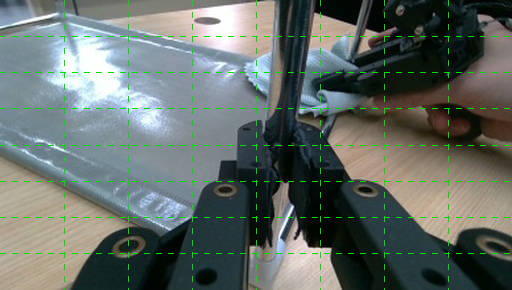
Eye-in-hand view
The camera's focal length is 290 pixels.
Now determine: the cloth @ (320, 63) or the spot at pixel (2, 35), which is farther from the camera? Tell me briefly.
Looks like the spot at pixel (2, 35).
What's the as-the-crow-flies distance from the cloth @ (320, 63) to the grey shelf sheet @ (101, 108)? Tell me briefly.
About 22.0 cm apart.
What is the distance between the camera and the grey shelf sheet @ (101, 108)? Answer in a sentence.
I'd say 27.0 cm.
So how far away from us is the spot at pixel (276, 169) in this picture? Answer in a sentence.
I'd say 10.1 cm.
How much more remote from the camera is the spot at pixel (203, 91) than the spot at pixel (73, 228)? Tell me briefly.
Something like 14.4 cm.
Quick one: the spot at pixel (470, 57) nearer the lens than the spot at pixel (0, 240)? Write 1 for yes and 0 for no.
0
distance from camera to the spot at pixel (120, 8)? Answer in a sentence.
I'd estimate 144.9 cm.
